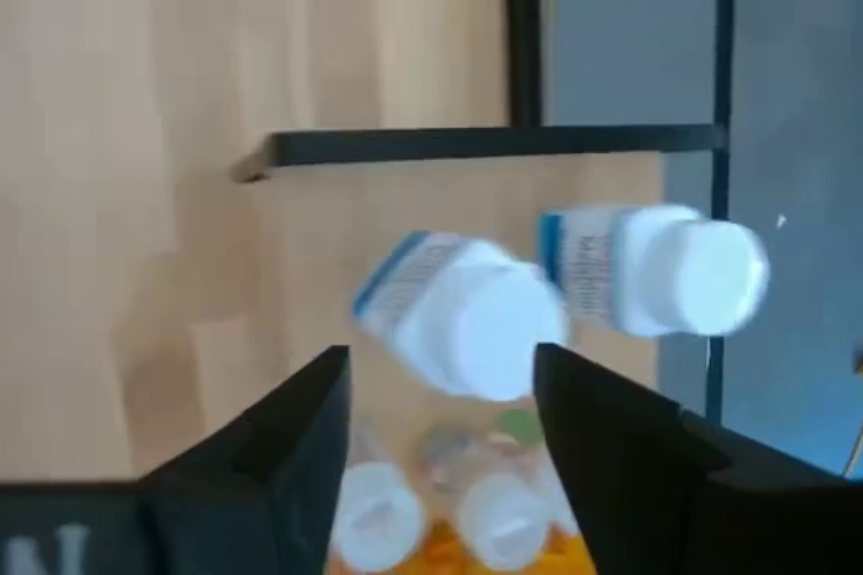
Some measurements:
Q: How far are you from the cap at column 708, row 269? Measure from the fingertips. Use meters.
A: approx 0.115 meters
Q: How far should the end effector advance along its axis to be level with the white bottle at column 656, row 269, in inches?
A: 2.9 inches forward.
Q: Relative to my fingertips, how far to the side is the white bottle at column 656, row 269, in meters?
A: 0.080 meters right, approximately.
